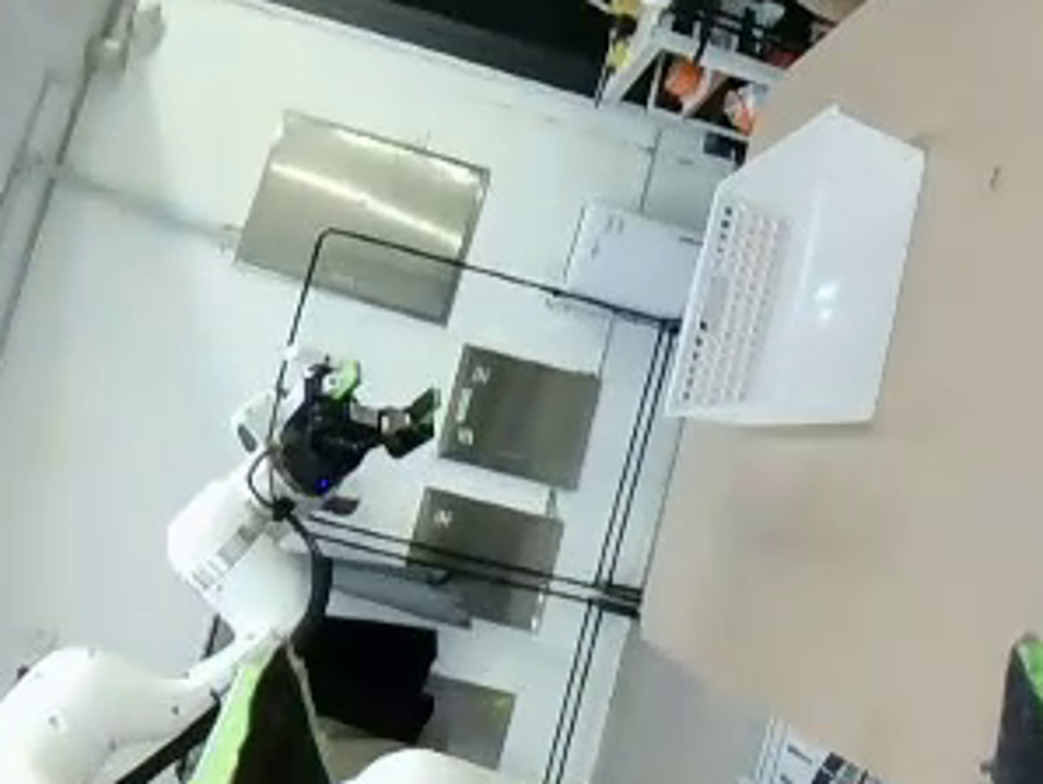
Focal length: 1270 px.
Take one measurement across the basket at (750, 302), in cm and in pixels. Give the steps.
Actual span ≈ 22.6 cm
Edges: (767, 424), (832, 109)
Apparent span = √((832 - 767)² + (424 - 109)²) = 322 px
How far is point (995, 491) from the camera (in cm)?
63.9
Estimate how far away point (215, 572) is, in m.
1.21
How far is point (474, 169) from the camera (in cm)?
432.8
